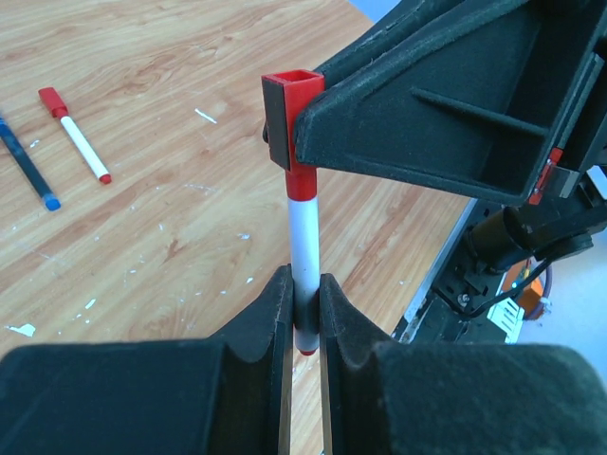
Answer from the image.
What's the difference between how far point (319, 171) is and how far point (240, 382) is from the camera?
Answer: Point (319, 171) is farther by 0.375 meters.
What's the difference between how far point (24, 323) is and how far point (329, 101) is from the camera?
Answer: Point (24, 323) is farther by 0.172 meters.
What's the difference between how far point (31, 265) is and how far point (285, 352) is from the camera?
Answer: Point (31, 265) is farther by 0.169 meters.
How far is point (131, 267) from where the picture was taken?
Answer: Approximately 0.300 meters.
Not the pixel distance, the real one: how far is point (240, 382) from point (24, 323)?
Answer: About 0.289 meters, straight-line.
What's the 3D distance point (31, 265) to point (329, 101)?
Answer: Somewhere around 0.289 meters.
